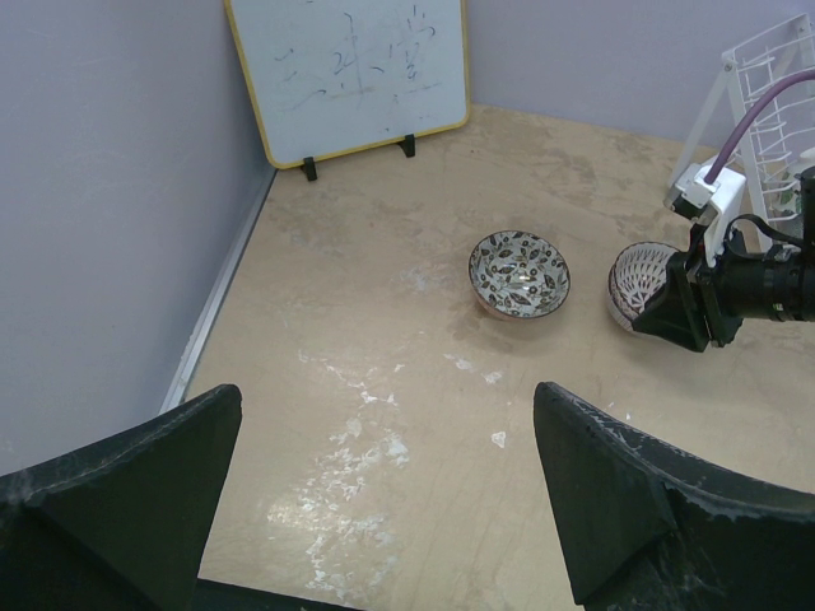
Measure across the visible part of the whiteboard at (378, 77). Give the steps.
Real size ≈ 29.6 cm
Opposite edges: (247, 84), (466, 73)
Apparent size = √((466 − 247)² + (84 − 73)²) = 219 px
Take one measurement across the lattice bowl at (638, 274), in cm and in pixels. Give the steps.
Real size ≈ 10.3 cm
Opposite edges: (611, 315), (659, 243)
Apparent size = √((659 − 611)² + (315 − 243)²) = 87 px
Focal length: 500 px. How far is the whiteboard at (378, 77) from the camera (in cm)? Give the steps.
Depth = focal length × real size ÷ apparent size = 500 × 29.6 ÷ 219 = 67.6 cm
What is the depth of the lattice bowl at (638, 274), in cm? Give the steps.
Depth = focal length × real size ÷ apparent size = 500 × 10.3 ÷ 87 = 59.2 cm
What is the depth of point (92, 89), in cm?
37.9
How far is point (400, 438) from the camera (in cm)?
52.1
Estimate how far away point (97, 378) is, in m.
0.439
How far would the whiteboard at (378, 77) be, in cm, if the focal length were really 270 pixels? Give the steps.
Depth = focal length × real size ÷ apparent size = 270 × 29.6 ÷ 219 = 36.5 cm
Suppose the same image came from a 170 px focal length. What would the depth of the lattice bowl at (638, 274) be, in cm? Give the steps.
Depth = focal length × real size ÷ apparent size = 170 × 10.3 ÷ 87 = 20.1 cm
